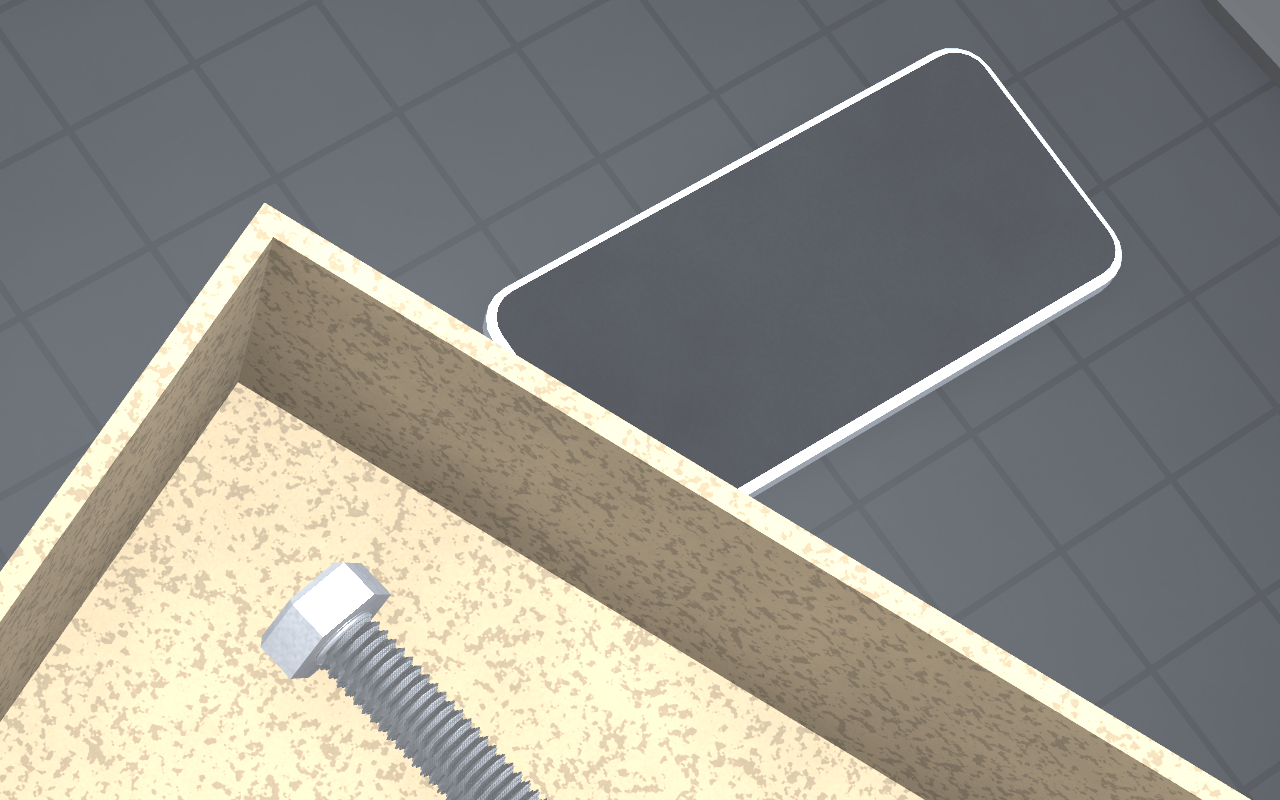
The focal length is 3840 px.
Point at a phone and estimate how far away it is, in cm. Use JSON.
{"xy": [821, 276], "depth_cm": 86.6}
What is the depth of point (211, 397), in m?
0.811
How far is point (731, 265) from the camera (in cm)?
86.2
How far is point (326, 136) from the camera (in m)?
0.865
